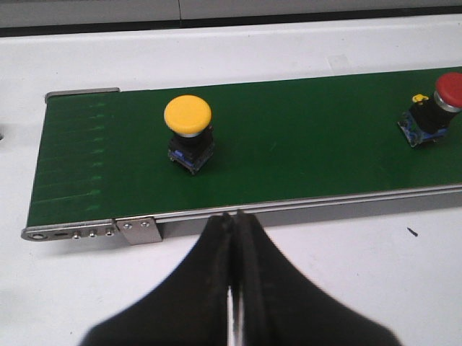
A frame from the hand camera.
Going from the green conveyor belt at 315,137 to the red button at 450,82 in camera left/right, up/down and forward/back terms: 4.4 inches right, 1.9 inches up and 1.7 inches back.
To place the yellow button at 188,113 at the red button at 450,82, the robot would have to move it horizontally to the right in the image.
